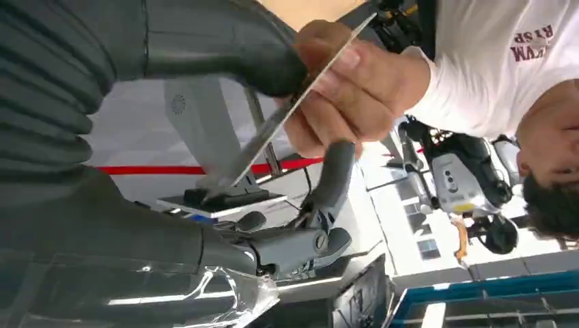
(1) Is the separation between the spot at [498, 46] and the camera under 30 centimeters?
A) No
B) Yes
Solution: A
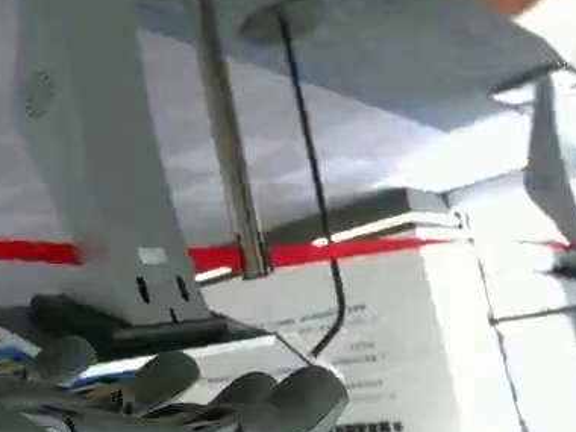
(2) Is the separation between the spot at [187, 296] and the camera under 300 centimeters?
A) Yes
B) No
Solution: A
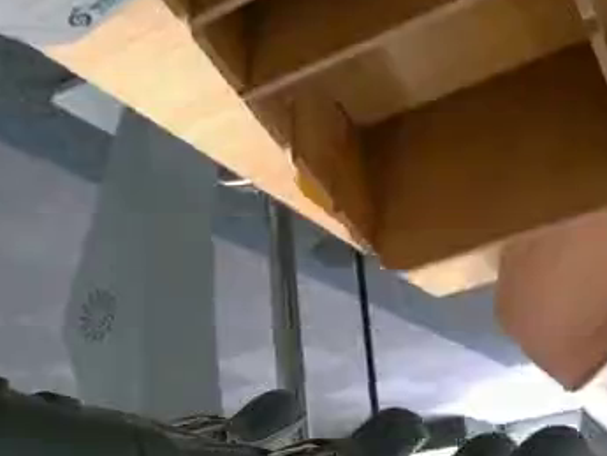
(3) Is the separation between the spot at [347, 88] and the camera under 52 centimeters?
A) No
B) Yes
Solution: B
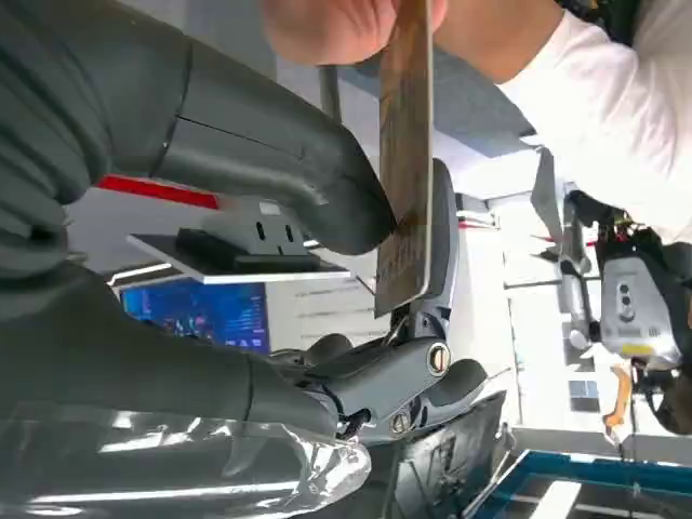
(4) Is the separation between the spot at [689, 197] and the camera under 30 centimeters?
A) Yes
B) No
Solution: B
